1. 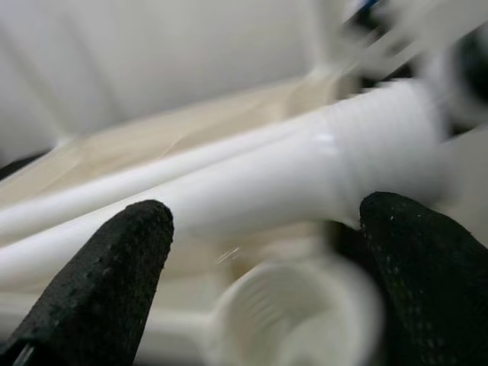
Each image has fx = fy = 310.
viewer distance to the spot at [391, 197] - 0.089 m
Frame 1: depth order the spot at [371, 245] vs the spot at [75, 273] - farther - the spot at [371, 245]
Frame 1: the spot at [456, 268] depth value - 0.060 m
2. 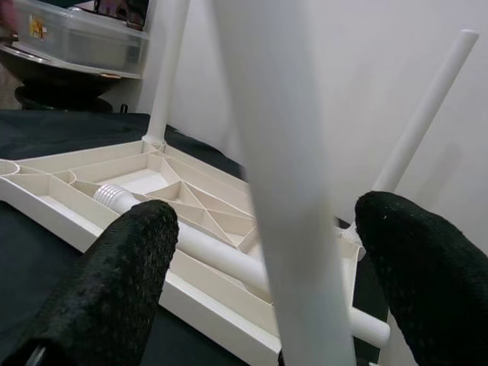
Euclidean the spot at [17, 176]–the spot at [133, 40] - 0.634 m
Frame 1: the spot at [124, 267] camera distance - 0.068 m
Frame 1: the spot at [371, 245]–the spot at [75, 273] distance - 0.077 m
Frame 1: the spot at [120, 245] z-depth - 0.070 m
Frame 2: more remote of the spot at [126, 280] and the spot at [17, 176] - the spot at [17, 176]
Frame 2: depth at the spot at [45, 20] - 0.813 m
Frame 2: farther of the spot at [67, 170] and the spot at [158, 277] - the spot at [67, 170]
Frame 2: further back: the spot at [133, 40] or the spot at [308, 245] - the spot at [133, 40]
